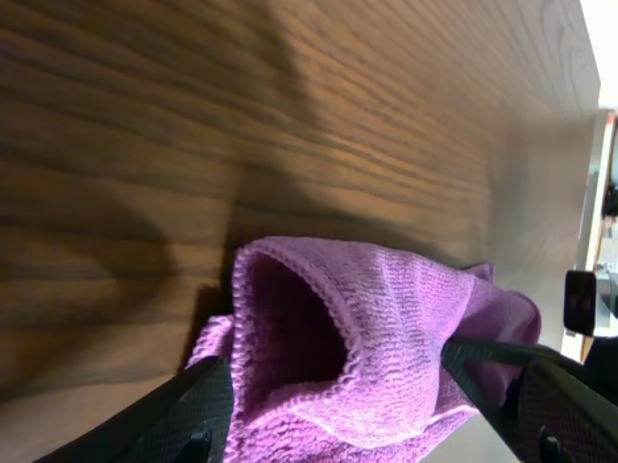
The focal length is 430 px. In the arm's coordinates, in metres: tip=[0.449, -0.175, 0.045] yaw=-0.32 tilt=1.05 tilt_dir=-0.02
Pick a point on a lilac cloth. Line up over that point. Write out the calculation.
Lilac cloth: pixel (352, 309)
Spot straight below the gripper: (216, 326)
Offset right in the picture ≈ 0.029 m
Offset up in the picture ≈ 0.001 m
Picture right, in the arm's axes = (cos(yaw), sin(yaw)) = (cos(-0.32), sin(-0.32)) = (0.949, -0.315)
Picture up, in the arm's axes = (-sin(yaw), cos(yaw)) = (0.315, 0.949)
Move = offset right · picture right + offset up · picture up = 0.029 · (0.949, -0.315) + 0.001 · (0.315, 0.949) = (0.028, -0.008) m
New position = tip + move = (0.449, -0.175) + (0.028, -0.008) = (0.477, -0.183) m
Distance to move = √(0.028² + (-0.008)²) = 0.029 m
Lined up already (within 0.02 m)? 0.029 ≥ 0.02, so no
